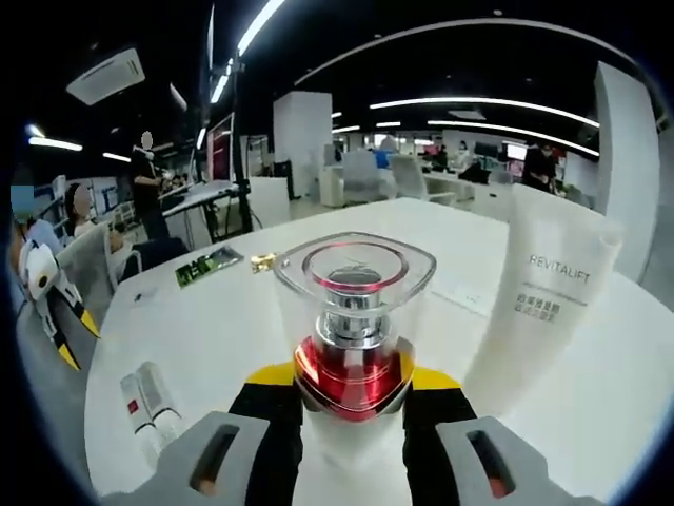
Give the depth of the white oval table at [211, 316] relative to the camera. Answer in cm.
About 27.6 cm from the camera.
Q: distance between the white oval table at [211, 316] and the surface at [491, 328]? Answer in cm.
About 33.5 cm apart.
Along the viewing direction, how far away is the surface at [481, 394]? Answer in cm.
The camera is 10.0 cm from the surface at [481, 394].
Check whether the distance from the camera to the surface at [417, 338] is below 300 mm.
yes
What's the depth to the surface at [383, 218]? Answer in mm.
Its depth is about 680 mm.
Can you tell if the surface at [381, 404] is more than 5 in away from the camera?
no
